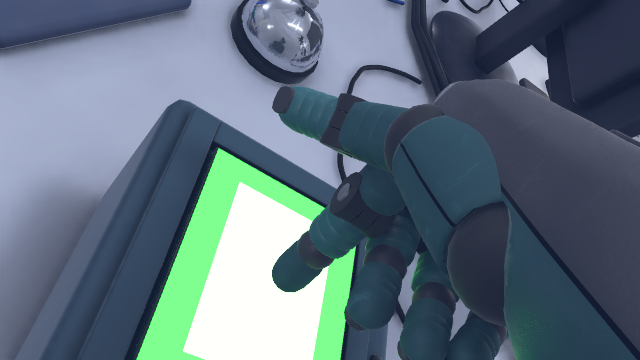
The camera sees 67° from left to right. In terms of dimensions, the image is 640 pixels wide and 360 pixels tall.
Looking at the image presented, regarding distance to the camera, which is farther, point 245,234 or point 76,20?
point 76,20

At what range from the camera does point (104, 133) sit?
0.31 m

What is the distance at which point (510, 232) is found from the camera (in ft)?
0.25

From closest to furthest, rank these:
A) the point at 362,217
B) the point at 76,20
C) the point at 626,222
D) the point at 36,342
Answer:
1. the point at 626,222
2. the point at 362,217
3. the point at 36,342
4. the point at 76,20

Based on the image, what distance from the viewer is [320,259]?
15.8cm

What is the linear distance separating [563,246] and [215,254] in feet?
0.44

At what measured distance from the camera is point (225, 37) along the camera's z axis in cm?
41.0

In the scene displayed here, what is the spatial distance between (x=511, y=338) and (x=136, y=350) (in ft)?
0.39

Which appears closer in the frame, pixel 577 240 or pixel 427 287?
pixel 577 240

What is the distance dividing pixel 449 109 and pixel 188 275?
0.11 meters

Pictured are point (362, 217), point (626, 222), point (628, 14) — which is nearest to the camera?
point (626, 222)

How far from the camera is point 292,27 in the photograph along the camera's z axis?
1.307 ft

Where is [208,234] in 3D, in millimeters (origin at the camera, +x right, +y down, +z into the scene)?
(-42, 20, 179)

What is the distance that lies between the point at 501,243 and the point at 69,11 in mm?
326

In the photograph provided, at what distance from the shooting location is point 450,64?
2.018ft

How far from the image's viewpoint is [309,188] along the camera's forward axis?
0.22 metres

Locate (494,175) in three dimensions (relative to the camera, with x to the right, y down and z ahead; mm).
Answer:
(31, -1, 86)

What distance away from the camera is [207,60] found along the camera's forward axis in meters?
0.39

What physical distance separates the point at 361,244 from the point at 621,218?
0.17 metres

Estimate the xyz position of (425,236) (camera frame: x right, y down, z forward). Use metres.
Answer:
(0.021, 0.011, 0.096)

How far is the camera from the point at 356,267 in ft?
0.72

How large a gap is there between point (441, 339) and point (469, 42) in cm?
60.0

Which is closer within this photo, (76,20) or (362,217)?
(362,217)
